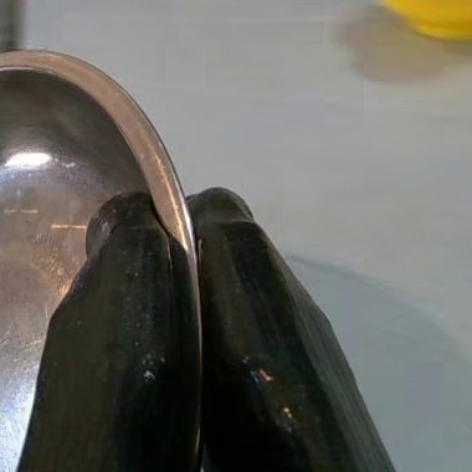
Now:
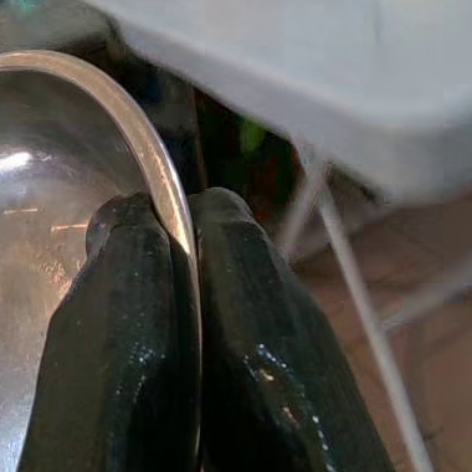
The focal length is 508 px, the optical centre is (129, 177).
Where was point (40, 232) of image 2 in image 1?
moved
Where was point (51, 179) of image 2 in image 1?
moved
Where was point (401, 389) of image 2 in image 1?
out of view
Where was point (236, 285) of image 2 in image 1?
on the gripper
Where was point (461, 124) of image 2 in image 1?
out of view
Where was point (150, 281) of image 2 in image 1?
on the gripper
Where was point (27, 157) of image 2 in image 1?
moved
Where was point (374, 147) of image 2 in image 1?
out of view
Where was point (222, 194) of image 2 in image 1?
on the gripper
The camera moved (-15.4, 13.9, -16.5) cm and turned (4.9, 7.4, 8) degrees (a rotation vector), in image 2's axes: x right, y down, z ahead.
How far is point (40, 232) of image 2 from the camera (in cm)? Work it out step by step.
In image 1: it moved, so can't triangulate
Depth ≈ 15.3 cm
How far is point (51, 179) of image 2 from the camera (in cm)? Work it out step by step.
In image 1: it moved, so can't triangulate
Depth ≈ 15.5 cm
